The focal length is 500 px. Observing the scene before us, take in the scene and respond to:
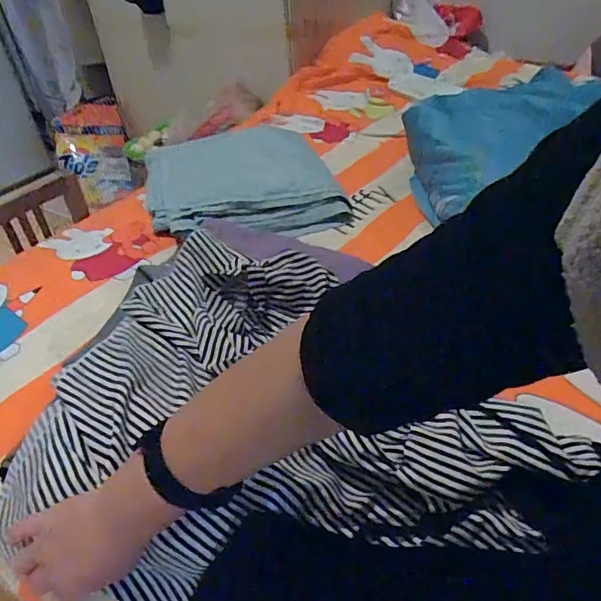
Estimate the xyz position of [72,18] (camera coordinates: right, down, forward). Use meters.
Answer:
(-0.848, -1.048, 1.859)

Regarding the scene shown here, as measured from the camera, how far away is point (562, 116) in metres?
0.860

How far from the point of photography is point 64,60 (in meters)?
1.974

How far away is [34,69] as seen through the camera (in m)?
2.101

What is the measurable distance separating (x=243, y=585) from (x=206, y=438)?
0.627ft

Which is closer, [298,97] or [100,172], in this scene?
[298,97]

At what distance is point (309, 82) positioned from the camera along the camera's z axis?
1.315 m

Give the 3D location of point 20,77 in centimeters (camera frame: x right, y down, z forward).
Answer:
(-116.3, -92.7, 207.6)

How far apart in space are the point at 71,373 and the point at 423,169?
0.599 metres

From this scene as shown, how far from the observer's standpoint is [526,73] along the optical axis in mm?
1238

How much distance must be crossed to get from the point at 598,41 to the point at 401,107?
462 mm

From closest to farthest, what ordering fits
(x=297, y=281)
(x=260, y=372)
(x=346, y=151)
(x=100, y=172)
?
(x=260, y=372) < (x=297, y=281) < (x=346, y=151) < (x=100, y=172)

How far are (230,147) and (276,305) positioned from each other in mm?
450

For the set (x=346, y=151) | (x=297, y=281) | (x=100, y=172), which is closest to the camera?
(x=297, y=281)

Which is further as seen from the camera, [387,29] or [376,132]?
[387,29]

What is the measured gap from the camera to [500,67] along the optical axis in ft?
3.902

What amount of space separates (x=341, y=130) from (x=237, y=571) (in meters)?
0.925

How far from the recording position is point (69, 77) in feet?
6.557

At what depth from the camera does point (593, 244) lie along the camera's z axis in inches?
7.13

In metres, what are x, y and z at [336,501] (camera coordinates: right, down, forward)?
(0.034, 0.189, 0.468)

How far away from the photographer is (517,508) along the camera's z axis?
17.59 inches

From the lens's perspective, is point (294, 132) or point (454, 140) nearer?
point (454, 140)

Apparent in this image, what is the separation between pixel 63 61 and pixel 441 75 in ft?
5.059
